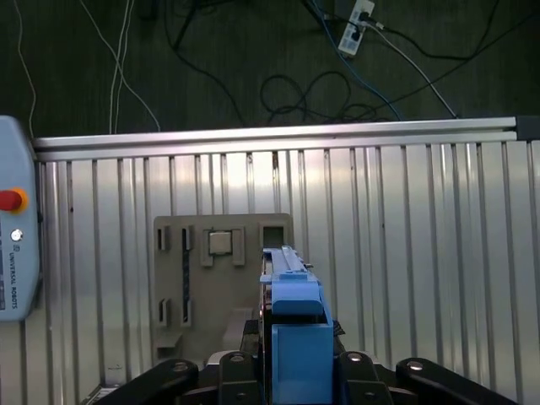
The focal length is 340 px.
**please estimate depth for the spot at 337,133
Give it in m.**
0.520

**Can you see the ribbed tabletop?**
Yes.

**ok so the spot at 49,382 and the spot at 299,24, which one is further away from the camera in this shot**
spot at 299,24

